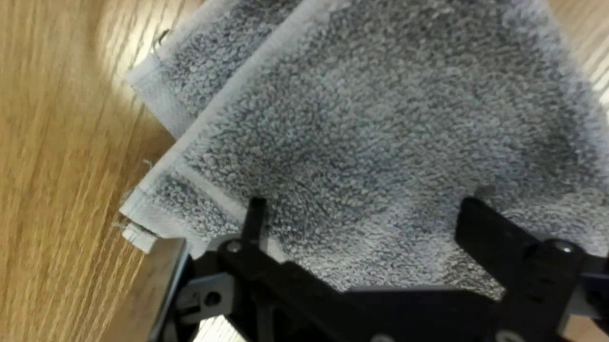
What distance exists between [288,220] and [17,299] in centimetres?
19.7

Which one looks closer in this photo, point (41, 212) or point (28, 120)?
point (28, 120)

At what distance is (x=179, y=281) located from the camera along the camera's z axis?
9.8cm

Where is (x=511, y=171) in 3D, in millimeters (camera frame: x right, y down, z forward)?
(87, -1, 149)

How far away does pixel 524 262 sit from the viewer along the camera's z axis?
10.4 cm

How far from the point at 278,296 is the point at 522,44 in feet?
0.406

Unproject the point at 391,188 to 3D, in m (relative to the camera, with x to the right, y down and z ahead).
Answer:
(0.038, 0.007, 0.154)

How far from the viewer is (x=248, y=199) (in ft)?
0.514

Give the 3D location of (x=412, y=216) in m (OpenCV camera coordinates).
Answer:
(0.048, 0.020, 0.159)

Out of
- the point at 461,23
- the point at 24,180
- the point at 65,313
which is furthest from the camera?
the point at 65,313

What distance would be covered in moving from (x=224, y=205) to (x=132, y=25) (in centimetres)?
8.3

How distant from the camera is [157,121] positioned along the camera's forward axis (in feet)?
0.526

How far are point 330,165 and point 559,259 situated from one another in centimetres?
8.5

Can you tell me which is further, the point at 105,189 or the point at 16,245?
the point at 16,245

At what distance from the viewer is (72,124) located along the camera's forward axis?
16.4cm

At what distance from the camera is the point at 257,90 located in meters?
0.137

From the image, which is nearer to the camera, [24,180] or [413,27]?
[413,27]

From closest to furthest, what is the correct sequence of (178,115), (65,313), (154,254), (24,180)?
(154,254) → (178,115) → (24,180) → (65,313)

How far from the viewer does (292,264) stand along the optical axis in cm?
9.7

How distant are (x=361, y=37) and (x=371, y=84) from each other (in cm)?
1.8

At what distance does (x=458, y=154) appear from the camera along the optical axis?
5.77 inches

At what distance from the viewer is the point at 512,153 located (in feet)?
0.477

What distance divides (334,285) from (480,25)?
13.1cm
